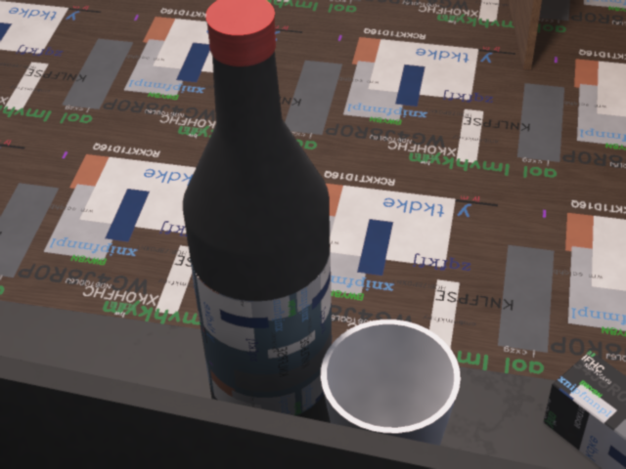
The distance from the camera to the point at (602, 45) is 201.6 centimetres.
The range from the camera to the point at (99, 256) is 168.0 centimetres.
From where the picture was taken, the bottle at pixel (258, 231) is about 53.3 centimetres away.
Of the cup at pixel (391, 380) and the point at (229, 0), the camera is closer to the point at (229, 0).
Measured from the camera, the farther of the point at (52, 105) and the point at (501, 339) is the point at (52, 105).
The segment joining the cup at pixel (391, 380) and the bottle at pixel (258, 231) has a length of 16.0 centimetres.
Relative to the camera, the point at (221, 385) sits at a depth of 63.6 centimetres.
